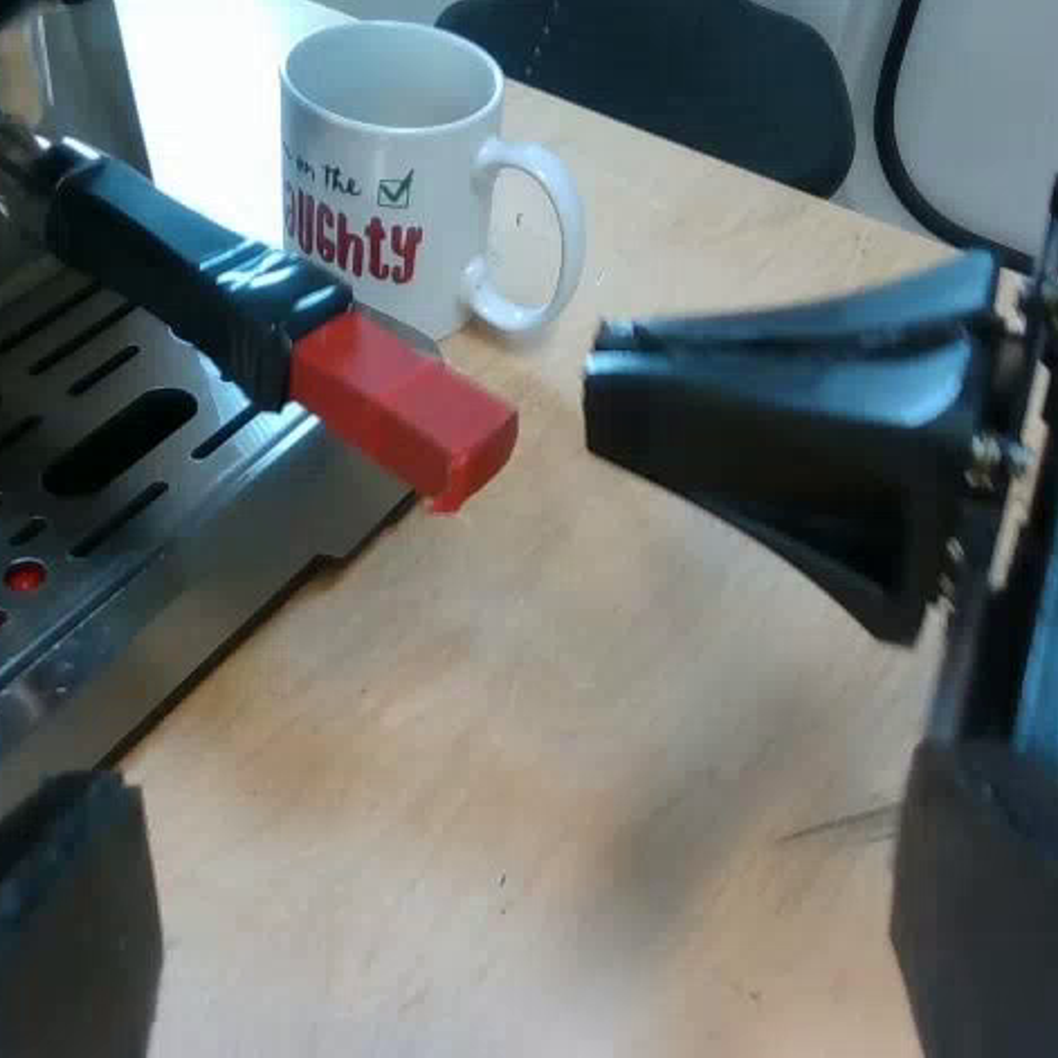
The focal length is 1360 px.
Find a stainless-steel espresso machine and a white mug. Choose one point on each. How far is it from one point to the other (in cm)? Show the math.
Stainless-steel espresso machine: pixel (28, 508), depth ≈ 37.7 cm
White mug: pixel (391, 104), depth ≈ 53.4 cm
Gap in the image plane ≈ 18.6 cm
Depth gap = 53.4 - 37.7 = 15.7 cm
Distance = √(gap in the image plane² + depth gap²) = √(18.6² + 15.7²) = 24.3 cm
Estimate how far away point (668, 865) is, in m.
0.38
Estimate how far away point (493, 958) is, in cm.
35.9
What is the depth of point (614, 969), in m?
0.36
